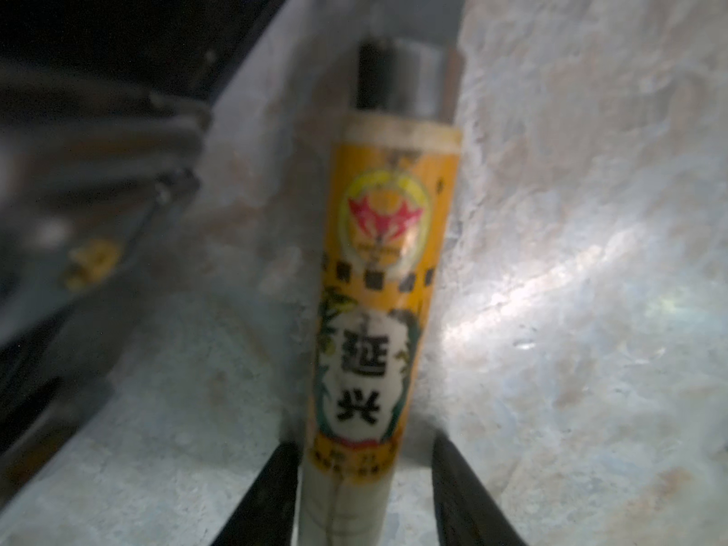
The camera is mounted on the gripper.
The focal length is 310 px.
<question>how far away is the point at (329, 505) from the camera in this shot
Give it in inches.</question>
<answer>2.7in</answer>
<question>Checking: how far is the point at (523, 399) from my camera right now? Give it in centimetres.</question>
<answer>9.0cm</answer>
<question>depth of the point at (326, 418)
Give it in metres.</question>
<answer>0.060m</answer>
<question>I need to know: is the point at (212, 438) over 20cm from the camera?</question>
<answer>nope</answer>
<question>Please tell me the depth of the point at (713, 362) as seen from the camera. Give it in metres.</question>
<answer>0.087m</answer>
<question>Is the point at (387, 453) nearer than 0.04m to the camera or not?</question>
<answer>nope</answer>
